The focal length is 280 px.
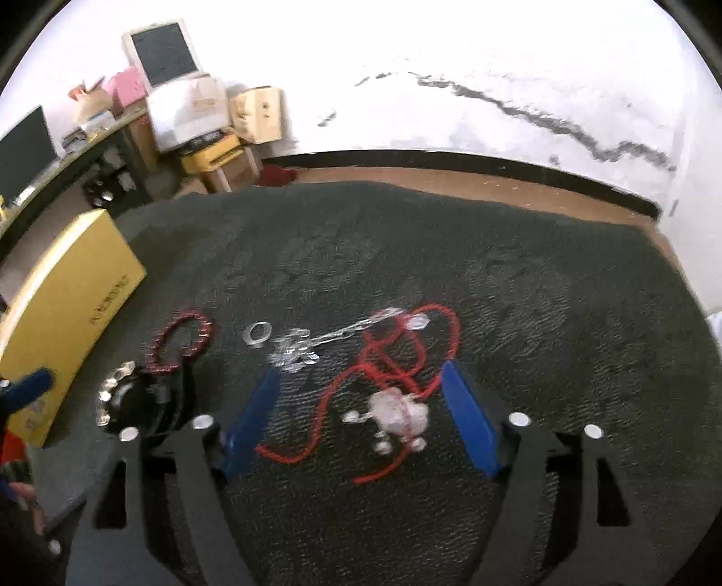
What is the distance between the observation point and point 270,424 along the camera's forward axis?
0.14 metres

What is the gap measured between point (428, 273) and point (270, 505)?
18.9 cm

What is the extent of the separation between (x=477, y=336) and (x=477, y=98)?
1311 millimetres

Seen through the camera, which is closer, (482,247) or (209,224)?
(482,247)

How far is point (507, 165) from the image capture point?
44.75 inches

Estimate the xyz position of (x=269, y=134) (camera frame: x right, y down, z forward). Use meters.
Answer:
(-0.529, -0.915, 1.309)

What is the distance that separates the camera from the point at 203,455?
0.06 meters

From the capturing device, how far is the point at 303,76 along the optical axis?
1.11m

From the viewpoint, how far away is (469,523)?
9.3cm

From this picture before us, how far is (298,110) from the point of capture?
1.28 metres

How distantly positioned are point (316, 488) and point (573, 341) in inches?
7.18

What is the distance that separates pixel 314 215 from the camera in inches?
11.43

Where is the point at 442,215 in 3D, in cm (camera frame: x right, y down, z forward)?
(7.8, -7.9, 25.7)

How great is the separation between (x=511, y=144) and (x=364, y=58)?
0.83m

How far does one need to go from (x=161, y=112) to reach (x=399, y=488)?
1618 mm

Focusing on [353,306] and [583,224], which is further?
[583,224]

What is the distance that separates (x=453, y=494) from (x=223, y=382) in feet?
0.52

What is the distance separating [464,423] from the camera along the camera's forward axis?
0.283ft

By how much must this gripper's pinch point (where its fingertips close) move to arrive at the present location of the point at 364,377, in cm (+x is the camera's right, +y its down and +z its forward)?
(0.0, 1.1, 2.9)

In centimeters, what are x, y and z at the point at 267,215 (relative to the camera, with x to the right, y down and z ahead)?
(-11.4, -9.7, 31.0)

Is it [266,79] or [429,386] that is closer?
[429,386]

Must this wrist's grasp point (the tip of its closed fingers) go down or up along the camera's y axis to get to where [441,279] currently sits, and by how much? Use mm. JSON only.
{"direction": "up", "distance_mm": 49}

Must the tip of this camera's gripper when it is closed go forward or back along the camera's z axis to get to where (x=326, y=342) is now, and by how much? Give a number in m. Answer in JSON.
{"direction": "forward", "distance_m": 0.050}

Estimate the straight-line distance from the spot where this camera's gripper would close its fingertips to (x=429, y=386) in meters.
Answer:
0.04

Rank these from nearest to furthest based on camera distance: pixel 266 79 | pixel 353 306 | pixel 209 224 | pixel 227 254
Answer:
pixel 353 306 < pixel 227 254 < pixel 209 224 < pixel 266 79

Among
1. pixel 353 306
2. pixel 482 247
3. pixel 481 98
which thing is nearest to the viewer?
pixel 353 306

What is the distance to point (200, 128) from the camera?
42.51 inches
